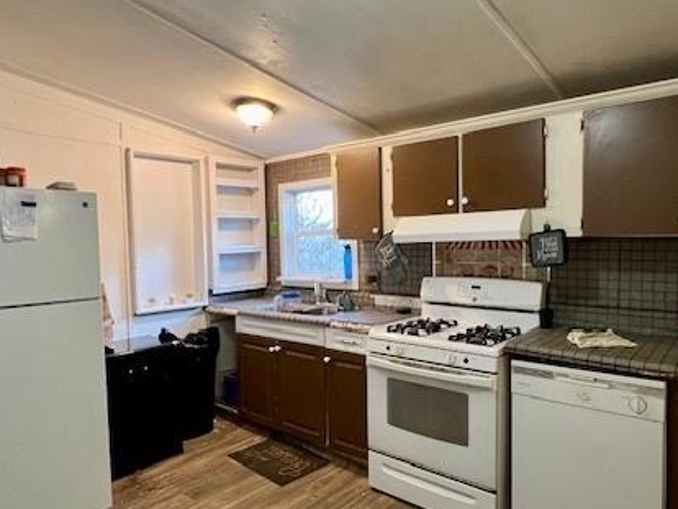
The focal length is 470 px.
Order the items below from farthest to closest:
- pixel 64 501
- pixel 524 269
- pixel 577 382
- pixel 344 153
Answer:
pixel 344 153 > pixel 524 269 > pixel 64 501 > pixel 577 382

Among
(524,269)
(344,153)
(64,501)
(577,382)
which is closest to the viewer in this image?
(577,382)

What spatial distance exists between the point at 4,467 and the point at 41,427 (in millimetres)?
201

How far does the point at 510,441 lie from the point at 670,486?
653 mm

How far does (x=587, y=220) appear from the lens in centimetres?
226

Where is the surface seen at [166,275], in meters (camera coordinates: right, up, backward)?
(-1.37, -0.17, -3.82)

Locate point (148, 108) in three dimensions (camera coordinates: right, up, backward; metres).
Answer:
(-1.36, 1.04, -3.47)

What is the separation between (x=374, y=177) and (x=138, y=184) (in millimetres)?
1827

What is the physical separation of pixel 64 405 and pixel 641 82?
3.27 m

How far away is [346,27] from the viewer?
2195 mm

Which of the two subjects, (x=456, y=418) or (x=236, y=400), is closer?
(x=456, y=418)

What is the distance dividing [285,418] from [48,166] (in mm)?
2305

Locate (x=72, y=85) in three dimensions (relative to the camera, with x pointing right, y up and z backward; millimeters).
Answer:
(-1718, 1092, -3168)

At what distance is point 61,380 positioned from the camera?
7.69 ft

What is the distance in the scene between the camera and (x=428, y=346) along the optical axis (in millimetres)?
2389

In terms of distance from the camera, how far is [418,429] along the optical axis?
246 centimetres

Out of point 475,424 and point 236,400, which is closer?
point 475,424

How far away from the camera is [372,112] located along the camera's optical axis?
310 centimetres

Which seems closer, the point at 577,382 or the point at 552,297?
the point at 577,382

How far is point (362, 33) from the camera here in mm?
2230

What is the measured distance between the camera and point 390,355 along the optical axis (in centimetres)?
254

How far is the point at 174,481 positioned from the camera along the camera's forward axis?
9.31ft

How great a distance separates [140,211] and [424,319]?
2.30m
